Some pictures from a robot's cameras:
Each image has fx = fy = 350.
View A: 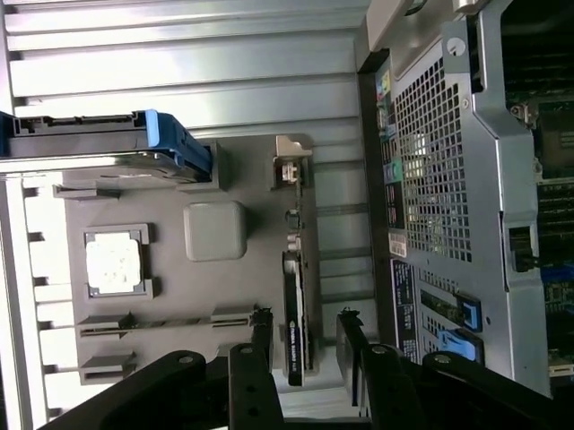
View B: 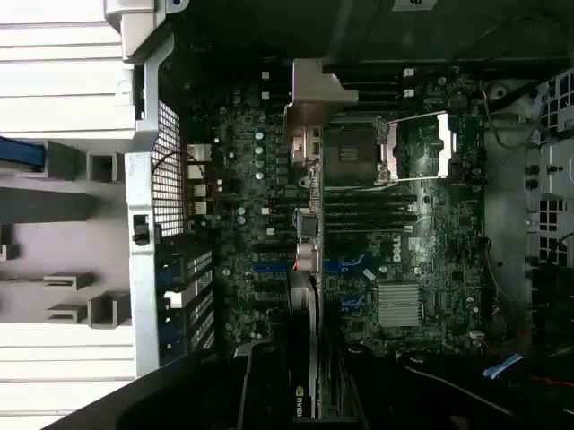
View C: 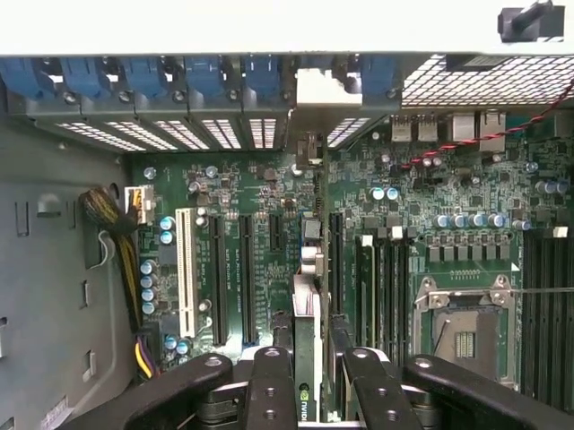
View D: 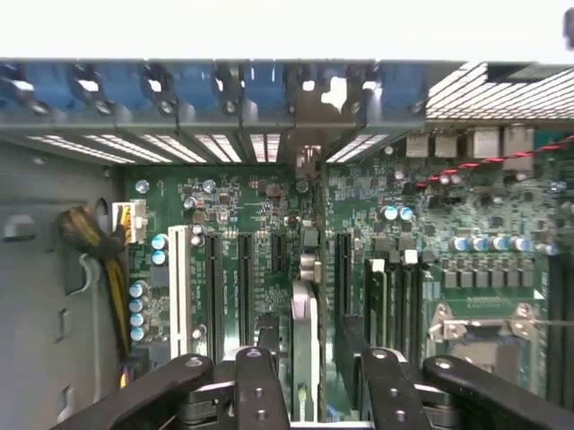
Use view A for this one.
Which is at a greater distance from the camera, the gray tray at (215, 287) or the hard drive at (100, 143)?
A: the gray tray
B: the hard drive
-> A
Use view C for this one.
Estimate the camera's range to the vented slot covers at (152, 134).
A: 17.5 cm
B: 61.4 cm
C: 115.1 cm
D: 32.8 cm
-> A
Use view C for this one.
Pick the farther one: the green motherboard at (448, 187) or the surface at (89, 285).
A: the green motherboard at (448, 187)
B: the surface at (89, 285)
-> A
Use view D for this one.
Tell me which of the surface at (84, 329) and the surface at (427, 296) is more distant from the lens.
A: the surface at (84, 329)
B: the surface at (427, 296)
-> B
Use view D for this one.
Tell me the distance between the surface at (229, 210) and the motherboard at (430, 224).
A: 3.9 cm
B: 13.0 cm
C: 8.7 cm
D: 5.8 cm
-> B
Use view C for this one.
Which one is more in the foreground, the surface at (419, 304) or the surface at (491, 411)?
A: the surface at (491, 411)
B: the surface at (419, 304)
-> A
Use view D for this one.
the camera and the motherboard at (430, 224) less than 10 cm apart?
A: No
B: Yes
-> A
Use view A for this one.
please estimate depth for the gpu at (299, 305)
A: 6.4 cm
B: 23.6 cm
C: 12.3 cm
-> B
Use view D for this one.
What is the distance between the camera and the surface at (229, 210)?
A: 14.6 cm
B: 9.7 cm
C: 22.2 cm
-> C
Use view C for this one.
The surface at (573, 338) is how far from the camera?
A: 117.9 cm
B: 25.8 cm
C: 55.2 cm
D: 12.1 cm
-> B
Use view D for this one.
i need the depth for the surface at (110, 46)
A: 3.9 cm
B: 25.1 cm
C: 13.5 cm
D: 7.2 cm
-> D
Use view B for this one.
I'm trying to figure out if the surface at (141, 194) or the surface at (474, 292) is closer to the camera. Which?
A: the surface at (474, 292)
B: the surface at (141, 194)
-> B
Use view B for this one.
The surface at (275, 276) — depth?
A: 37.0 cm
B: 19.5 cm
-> A
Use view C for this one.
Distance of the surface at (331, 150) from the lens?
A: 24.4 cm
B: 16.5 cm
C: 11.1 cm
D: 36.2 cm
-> A
